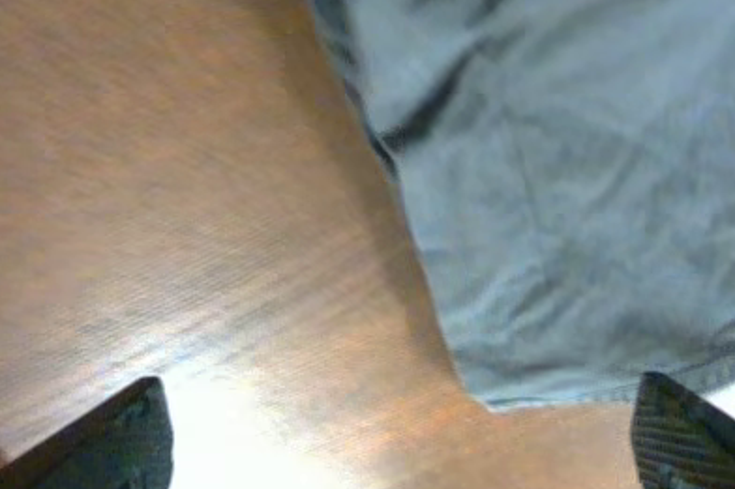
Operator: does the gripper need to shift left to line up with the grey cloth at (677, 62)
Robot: No.
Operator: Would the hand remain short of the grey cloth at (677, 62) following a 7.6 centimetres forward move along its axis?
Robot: Yes.
